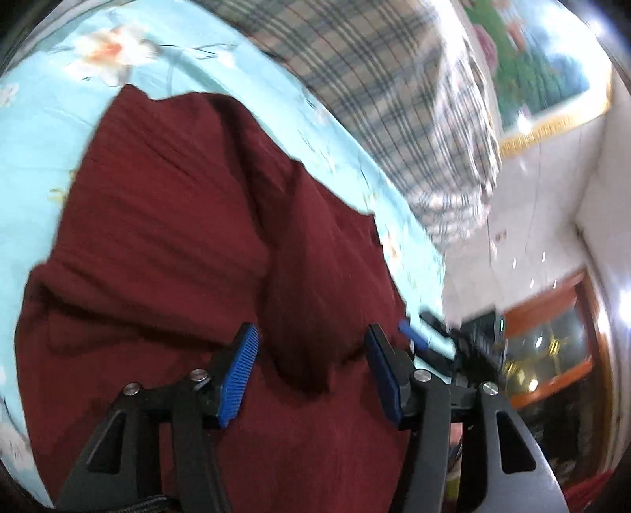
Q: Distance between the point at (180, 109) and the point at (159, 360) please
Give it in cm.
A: 20.6 centimetres
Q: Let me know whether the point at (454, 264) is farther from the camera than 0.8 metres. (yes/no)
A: yes
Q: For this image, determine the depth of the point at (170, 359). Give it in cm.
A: 11.8 centimetres
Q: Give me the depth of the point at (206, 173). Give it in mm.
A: 178 millimetres
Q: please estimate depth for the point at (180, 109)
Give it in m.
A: 0.165 metres
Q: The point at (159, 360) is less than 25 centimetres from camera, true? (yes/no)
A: yes
